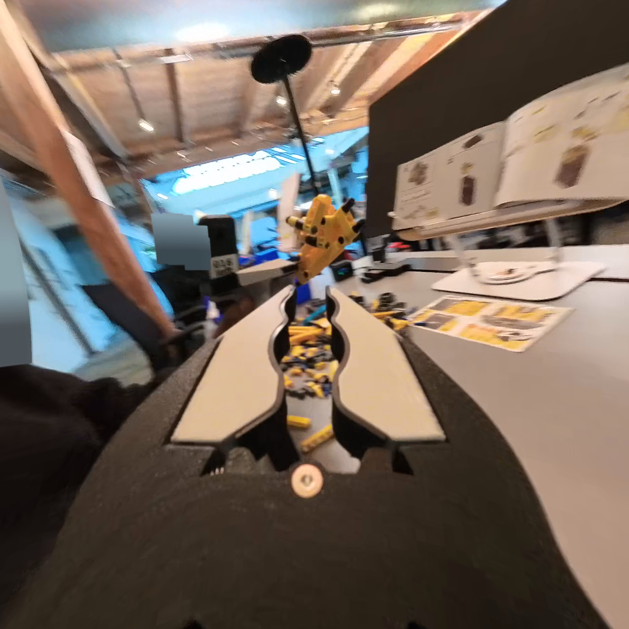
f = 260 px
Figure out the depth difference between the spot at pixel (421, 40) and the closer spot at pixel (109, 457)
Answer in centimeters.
456.2
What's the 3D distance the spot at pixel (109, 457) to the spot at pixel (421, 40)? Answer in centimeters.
691.0
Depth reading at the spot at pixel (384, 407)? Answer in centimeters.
7.2
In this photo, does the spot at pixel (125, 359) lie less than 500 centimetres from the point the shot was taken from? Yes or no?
yes
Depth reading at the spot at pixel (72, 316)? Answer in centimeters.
449.5
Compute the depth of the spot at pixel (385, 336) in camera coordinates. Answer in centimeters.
9.7
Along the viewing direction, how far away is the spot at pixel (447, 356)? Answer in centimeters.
34.5
